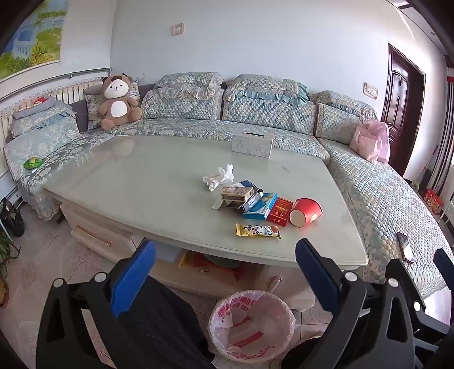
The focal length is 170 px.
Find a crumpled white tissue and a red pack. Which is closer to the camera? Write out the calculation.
Crumpled white tissue: at (220, 176), depth: about 56.4 cm
Red pack: at (281, 211), depth: about 45.9 cm
Depths: 45.9 < 56.4
Answer: red pack
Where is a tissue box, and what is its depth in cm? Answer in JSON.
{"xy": [252, 144], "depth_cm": 78.6}
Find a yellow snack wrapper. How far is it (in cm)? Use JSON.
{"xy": [257, 230], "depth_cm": 39.4}
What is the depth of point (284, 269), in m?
0.459
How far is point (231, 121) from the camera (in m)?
1.623
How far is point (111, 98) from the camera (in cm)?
141.4
